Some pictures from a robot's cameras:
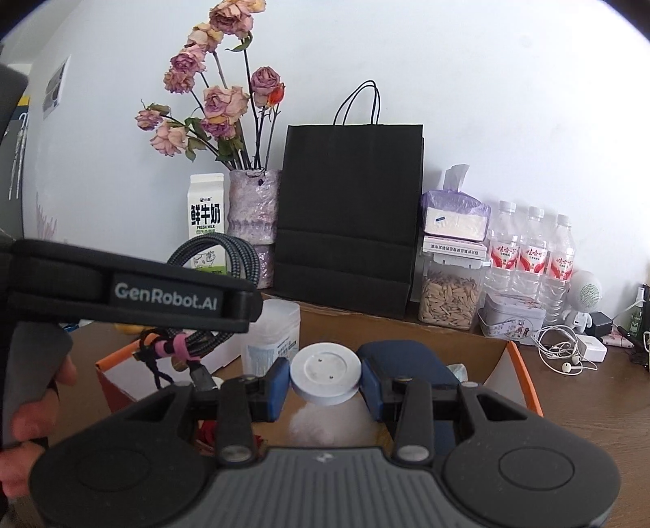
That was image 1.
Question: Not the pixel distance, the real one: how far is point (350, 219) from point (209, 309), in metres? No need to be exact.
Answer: 0.43 m

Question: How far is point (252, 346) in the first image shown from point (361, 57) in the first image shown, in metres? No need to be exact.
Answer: 0.61 m

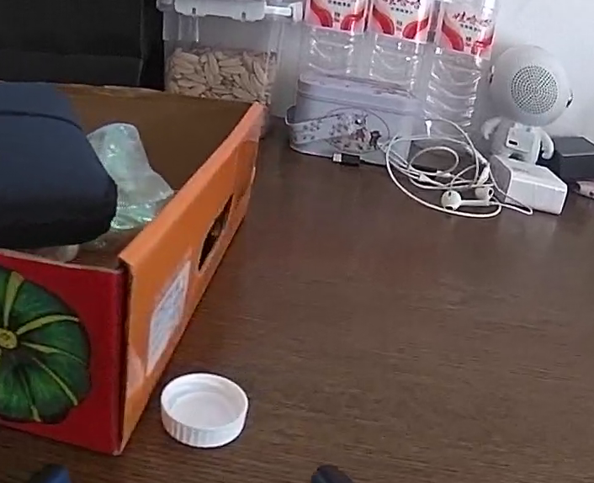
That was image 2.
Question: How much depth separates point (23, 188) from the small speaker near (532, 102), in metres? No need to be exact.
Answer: 0.38 m

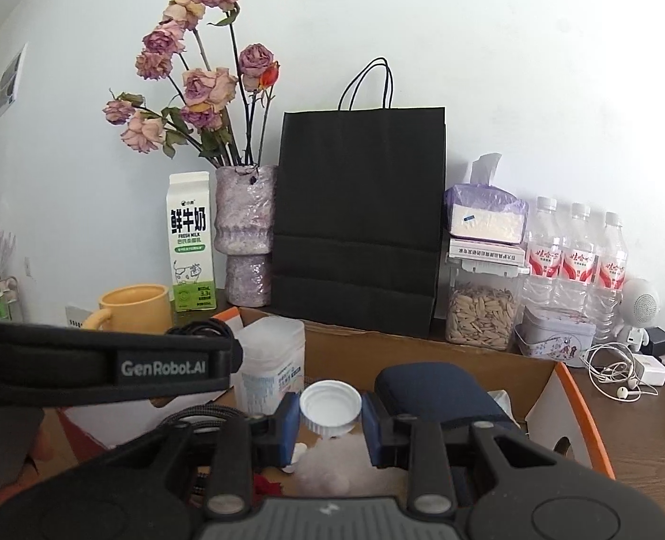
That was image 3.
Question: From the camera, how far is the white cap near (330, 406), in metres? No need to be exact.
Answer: 0.14 m

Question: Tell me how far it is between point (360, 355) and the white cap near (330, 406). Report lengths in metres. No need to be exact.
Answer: 0.19 m

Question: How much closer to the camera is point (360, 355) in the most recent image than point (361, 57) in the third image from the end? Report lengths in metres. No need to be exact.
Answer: 0.17 m

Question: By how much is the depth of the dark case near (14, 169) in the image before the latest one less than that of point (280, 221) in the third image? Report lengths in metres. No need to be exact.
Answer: 0.35 m

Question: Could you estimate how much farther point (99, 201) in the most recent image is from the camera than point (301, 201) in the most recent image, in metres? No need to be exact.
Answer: 0.32 m

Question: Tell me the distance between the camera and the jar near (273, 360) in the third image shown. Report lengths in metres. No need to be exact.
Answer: 0.25 m

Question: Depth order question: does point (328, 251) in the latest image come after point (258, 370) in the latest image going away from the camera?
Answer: Yes

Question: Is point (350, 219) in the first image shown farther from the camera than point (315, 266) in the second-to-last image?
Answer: Yes

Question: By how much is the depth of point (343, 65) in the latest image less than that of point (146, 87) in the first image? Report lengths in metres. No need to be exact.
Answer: 0.13 m

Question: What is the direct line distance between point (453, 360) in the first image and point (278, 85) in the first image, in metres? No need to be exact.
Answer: 0.45 m

